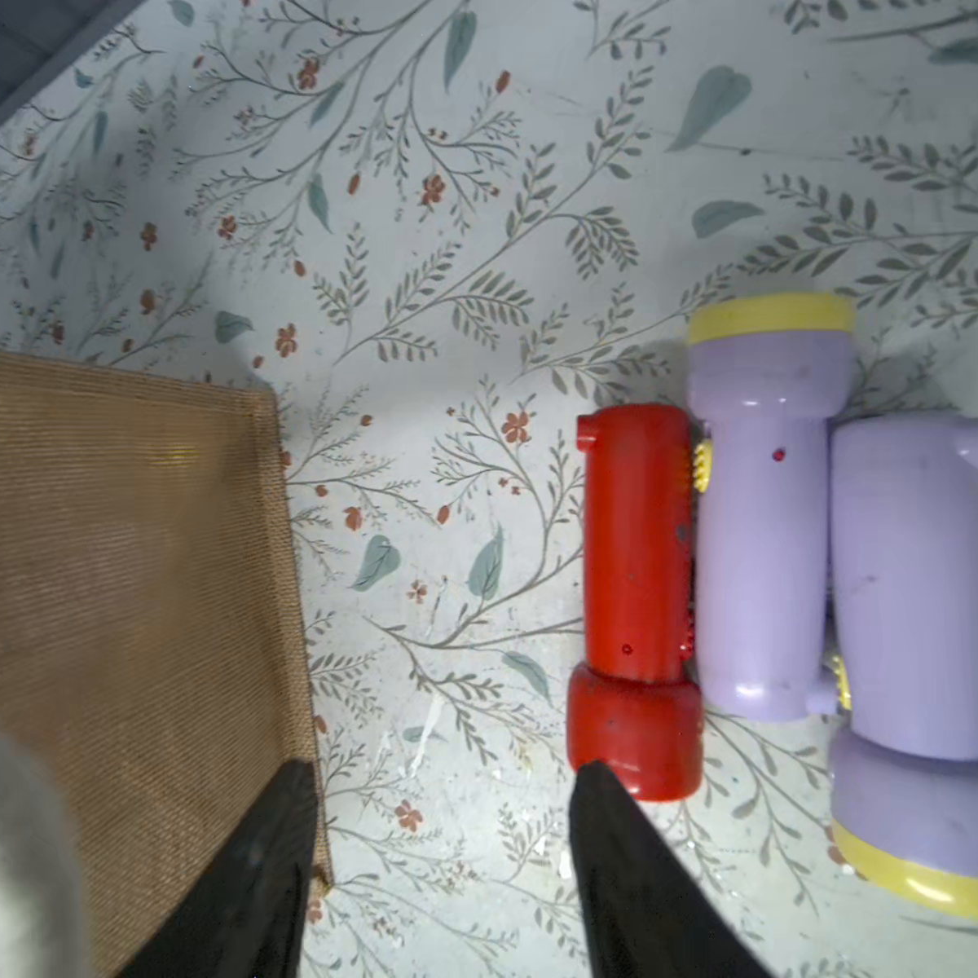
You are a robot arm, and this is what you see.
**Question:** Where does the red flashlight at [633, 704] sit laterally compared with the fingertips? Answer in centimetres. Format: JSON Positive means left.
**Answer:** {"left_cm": -5.8}

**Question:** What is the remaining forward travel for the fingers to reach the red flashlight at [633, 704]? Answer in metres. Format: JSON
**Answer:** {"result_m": 0.067}

